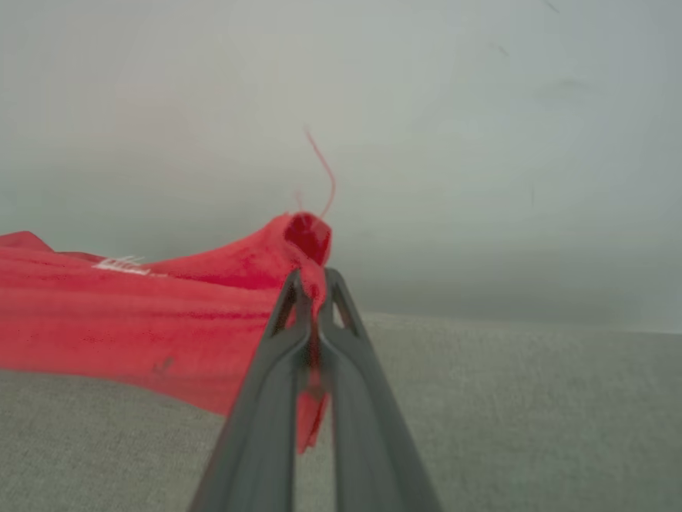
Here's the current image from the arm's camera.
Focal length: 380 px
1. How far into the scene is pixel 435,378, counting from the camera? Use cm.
23.2 centimeters
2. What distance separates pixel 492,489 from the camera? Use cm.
18.5 centimeters
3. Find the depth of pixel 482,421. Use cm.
21.0 centimeters
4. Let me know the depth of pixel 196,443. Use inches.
8.1 inches
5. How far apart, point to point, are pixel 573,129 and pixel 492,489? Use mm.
241 millimeters
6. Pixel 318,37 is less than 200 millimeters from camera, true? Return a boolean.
false
